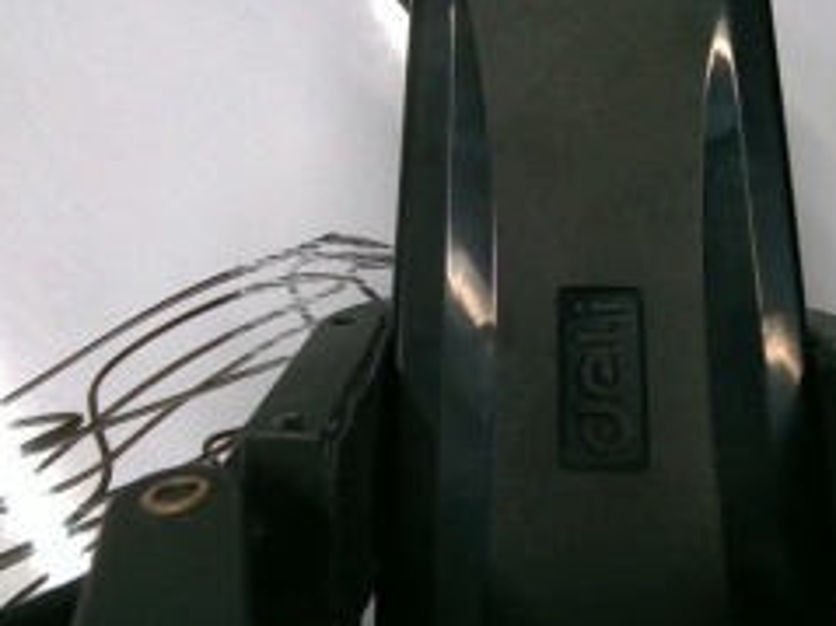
If both were identical tools, which would look larger to this wrist camera, the embossed logo or the scribble?
a. the embossed logo
b. the scribble
=> a
If the embossed logo and the scribble traded places in a tray, with the scribble moving to where the embossed logo is, which way in the image would the scribble move, right or left?
a. left
b. right
=> b
Pick the item nearer the photo's left edge: the scribble or the embossed logo?
a. the embossed logo
b. the scribble
=> b
Would a student be correct in claiming the camera is closer to the scribble than to the embossed logo?
a. yes
b. no
=> b
